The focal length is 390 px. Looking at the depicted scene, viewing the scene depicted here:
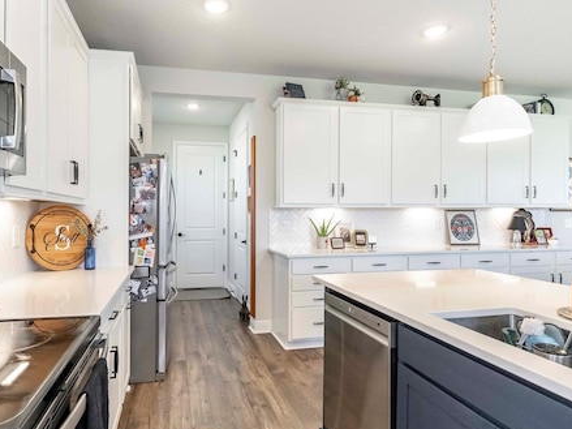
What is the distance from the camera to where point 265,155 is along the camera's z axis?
13.6 feet

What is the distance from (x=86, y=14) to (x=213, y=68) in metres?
1.31

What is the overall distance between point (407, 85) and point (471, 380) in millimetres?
3956

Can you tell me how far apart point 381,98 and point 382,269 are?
1907mm

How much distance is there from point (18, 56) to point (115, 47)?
2147 millimetres

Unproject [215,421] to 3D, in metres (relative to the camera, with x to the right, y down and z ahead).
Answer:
(-0.43, 1.25, 2.28)

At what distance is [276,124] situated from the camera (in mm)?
4035

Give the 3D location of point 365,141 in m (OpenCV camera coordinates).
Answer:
(0.78, -0.72, 4.13)

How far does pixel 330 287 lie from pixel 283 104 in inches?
90.6

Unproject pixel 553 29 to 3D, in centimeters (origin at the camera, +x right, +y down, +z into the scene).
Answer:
(202, -141, 336)

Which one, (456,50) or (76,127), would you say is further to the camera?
(456,50)

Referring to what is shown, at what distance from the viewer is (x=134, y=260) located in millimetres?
2693

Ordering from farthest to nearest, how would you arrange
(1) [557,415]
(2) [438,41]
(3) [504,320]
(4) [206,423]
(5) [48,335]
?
(2) [438,41]
(4) [206,423]
(3) [504,320]
(5) [48,335]
(1) [557,415]

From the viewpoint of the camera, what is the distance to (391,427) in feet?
5.14

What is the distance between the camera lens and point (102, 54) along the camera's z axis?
264 centimetres

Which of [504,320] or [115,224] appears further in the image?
[115,224]

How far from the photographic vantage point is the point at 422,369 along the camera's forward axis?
141cm

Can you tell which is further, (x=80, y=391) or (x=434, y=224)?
(x=434, y=224)

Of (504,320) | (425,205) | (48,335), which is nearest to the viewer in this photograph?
(48,335)

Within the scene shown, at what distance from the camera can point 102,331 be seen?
5.21ft

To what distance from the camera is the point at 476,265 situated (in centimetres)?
418

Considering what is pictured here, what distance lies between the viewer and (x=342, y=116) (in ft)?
13.3

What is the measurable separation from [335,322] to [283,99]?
249 centimetres
